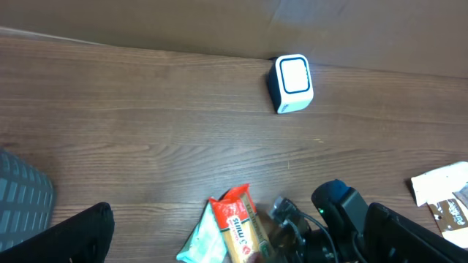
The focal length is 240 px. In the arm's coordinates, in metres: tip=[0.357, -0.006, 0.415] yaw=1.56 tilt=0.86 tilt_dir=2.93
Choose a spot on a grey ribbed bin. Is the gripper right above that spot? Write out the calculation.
Grey ribbed bin: at (26, 189)
Spot straight below the gripper: (188, 223)
Offset right in the image ≈ -0.240 m
Offset up in the image ≈ 0.042 m
Image right, in the arm's axes = (cos(yaw), sin(yaw)) = (cos(1.56), sin(1.56)) = (0.011, 1.000)
Image up, in the arm's axes = (-sin(yaw), cos(yaw)) = (-1.000, 0.011)
Move = offset right · image right + offset up · image up = -0.240 · (0.011, 1.000) + 0.042 · (-1.000, 0.011) = (-0.045, -0.240) m
New position = tip + move = (0.357, -0.006) + (-0.045, -0.240) = (0.312, -0.246) m
Distance to move = √((-0.045)² + (-0.240)²) = 0.244 m
Lined up (within 0.02 m)? 0.244 ≥ 0.02, so no
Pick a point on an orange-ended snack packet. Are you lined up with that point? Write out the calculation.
Orange-ended snack packet: at (235, 210)
Spot straight below the gripper: (188, 223)
Offset right in the image ≈ 0.090 m
Offset up in the image ≈ 0.025 m
Image right, in the arm's axes = (cos(yaw), sin(yaw)) = (cos(1.56), sin(1.56)) = (0.011, 1.000)
Image up, in the arm's axes = (-sin(yaw), cos(yaw)) = (-1.000, 0.011)
Move = offset right · image right + offset up · image up = 0.090 · (0.011, 1.000) + 0.025 · (-1.000, 0.011) = (-0.024, 0.090) m
New position = tip + move = (0.357, -0.006) + (-0.024, 0.090) = (0.333, 0.084) m
Distance to move = √((-0.024)² + 0.090²) = 0.093 m
Lined up (within 0.02 m)? 0.093 ≥ 0.02, so no
